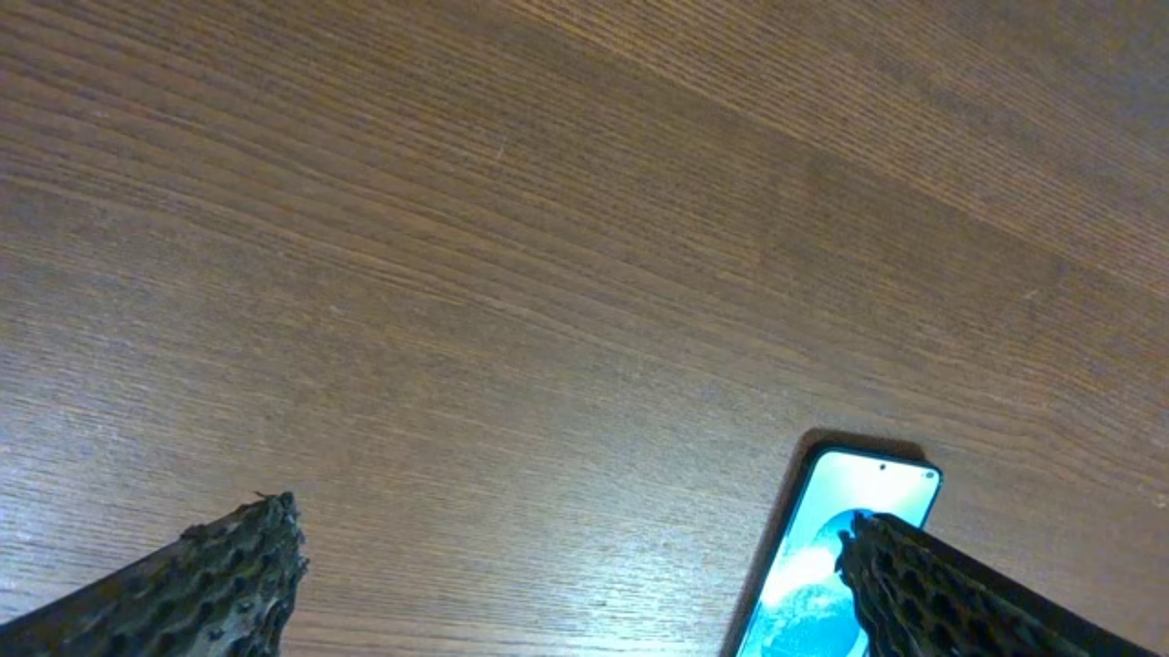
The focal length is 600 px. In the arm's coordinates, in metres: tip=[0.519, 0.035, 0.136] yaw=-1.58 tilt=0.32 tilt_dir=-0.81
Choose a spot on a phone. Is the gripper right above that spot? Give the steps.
Phone: at (800, 623)
Spot straight below the gripper: (497, 329)
Error right in the image ≈ 0.149 m
Error up in the image ≈ -0.161 m
Image right, in the arm's axes = (cos(yaw), sin(yaw)) = (cos(-1.58), sin(-1.58)) = (-0.009, -1.000)
Image up, in the arm's axes = (-sin(yaw), cos(yaw)) = (1.000, -0.009)
Move = error right × image right + error up × image up = 0.149 × (-0.009, -1.000) + (-0.161) × (1.000, -0.009) = (-0.162, -0.148) m
New position = tip + move = (0.519, 0.035) + (-0.162, -0.148) = (0.357, -0.113) m
Length of the move = √((-0.162)² + (-0.148)²) = 0.219 m
Lined up (within 0.02 m)? 0.219 ≥ 0.02, so no
